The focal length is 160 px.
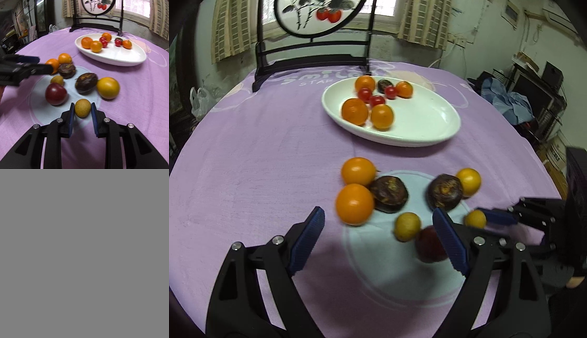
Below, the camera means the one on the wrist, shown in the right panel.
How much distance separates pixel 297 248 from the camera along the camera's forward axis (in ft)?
0.22

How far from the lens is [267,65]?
350 mm

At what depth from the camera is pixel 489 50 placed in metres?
0.86

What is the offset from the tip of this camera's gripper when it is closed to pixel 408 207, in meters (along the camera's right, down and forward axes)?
(0.034, 0.011, 0.039)

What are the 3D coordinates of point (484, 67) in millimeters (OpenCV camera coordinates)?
(941, -870, 995)

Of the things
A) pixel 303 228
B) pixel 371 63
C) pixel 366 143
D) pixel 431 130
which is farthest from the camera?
pixel 371 63

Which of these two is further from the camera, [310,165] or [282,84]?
[282,84]

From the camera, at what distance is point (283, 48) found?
0.31 meters

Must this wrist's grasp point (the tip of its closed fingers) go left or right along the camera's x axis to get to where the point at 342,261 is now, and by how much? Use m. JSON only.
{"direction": "left", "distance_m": 0.031}

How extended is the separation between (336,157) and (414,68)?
493mm

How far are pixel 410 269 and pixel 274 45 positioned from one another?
1.24 meters

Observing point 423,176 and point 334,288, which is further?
point 423,176

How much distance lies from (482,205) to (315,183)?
0.21 m

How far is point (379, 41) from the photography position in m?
0.83

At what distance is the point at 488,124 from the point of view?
330mm

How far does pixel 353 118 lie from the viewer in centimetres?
21.9

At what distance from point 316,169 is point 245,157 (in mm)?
116

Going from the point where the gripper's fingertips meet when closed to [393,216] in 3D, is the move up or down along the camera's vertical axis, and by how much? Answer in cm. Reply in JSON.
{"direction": "down", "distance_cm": 1.9}

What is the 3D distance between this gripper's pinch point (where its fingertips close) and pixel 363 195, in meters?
0.02

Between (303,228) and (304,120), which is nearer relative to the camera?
(303,228)

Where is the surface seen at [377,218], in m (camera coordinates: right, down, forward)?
(0.000, 0.054, 0.156)

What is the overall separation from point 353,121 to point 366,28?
95.8 centimetres

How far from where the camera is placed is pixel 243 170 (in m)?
0.16

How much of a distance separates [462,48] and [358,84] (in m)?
1.20

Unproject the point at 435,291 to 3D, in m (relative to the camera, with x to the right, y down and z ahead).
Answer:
(0.054, 0.119, 0.109)

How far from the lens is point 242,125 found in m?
0.21

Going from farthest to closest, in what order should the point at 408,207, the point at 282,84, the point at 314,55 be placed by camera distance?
the point at 314,55, the point at 282,84, the point at 408,207
